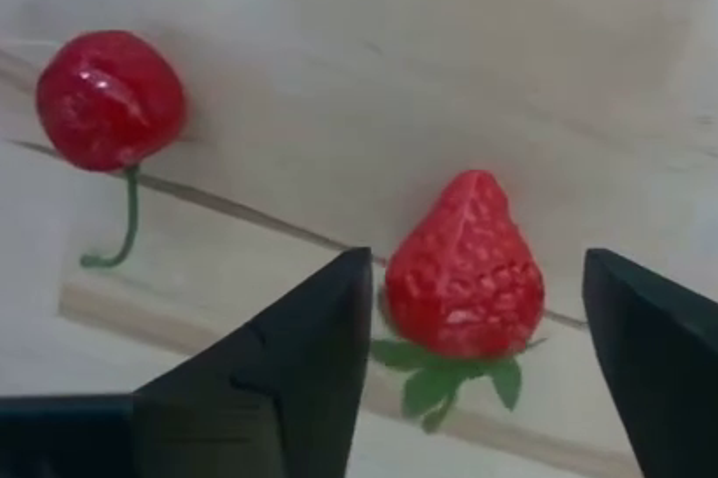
Operator: Seen in this image, does the red cherry lie left or right of the gripper?
Robot: Left.
Operator: To put the red cherry where the small red strawberry seen at (464,291) is, should it go right or left in the photo?
Robot: Right.
Operator: In the image, is the small red strawberry seen at (464,291) up or down from the red cherry?
Robot: Down.
